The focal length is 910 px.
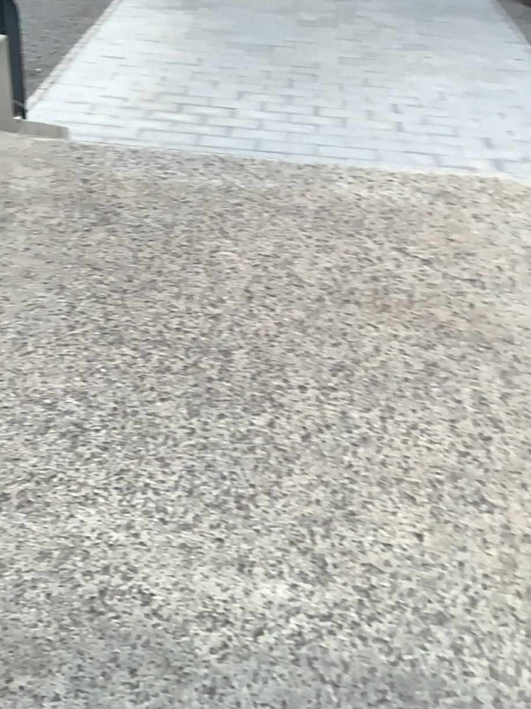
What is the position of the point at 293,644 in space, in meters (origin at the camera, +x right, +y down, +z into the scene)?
(0.05, 0.51, 1.66)

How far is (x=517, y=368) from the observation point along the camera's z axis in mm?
2393

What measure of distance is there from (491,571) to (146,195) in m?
1.78

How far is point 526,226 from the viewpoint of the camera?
307 cm

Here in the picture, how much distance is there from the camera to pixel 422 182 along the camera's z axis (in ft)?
10.9

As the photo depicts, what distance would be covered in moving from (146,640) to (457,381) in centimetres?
107

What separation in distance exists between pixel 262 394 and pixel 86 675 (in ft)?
2.75

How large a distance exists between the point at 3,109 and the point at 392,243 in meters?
1.88

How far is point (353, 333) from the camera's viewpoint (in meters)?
2.47

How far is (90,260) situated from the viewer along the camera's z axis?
106 inches

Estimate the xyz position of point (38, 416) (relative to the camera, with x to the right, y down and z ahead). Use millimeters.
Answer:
(-521, 140, 2100)

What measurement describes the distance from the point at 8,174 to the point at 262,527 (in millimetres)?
1828

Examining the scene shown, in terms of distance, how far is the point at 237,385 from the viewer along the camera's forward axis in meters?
2.25

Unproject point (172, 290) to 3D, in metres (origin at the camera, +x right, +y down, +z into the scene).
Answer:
(-0.26, -0.18, 2.58)

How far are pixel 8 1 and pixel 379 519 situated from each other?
2991 millimetres

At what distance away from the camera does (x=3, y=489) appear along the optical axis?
1.91 metres

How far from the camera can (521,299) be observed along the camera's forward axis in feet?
8.77

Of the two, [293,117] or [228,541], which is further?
[293,117]

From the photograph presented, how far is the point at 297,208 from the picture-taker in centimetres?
307
